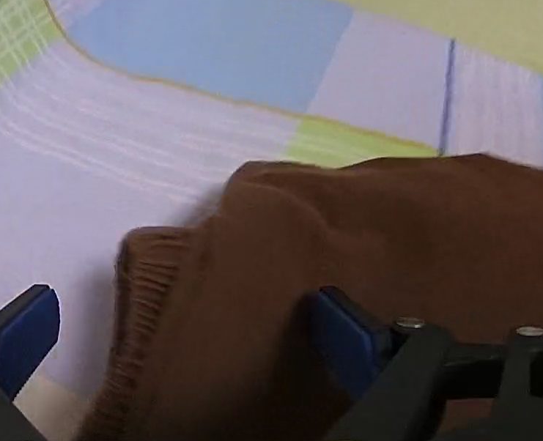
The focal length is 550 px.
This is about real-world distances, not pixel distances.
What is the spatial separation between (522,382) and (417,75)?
276mm

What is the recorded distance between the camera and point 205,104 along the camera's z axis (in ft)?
0.898

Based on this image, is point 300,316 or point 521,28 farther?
point 521,28

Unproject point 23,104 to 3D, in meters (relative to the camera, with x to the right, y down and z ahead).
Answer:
(-0.120, -0.056, 0.242)

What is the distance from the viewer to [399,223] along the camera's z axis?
19.1 centimetres

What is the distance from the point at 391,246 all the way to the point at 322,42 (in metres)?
0.185

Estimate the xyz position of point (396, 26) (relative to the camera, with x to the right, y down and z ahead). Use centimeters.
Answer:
(9.1, -13.3, 36.2)

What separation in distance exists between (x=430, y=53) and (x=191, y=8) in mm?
161

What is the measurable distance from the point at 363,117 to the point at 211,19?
11.7 centimetres

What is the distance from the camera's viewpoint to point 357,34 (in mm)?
345

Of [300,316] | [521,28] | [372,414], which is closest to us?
[372,414]

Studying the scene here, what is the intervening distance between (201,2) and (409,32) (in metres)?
0.146

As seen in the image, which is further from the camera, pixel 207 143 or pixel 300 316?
pixel 207 143

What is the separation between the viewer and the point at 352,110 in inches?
11.40

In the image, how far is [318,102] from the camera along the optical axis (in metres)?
0.290

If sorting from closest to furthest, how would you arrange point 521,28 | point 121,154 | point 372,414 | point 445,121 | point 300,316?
point 372,414 < point 300,316 < point 121,154 < point 445,121 < point 521,28

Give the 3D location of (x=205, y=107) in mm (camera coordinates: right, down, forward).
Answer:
(-33, -57, 272)

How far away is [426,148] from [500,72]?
0.119m

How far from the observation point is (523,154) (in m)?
0.295

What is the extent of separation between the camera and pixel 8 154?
0.225m

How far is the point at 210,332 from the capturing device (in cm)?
14.3

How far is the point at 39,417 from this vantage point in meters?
0.164
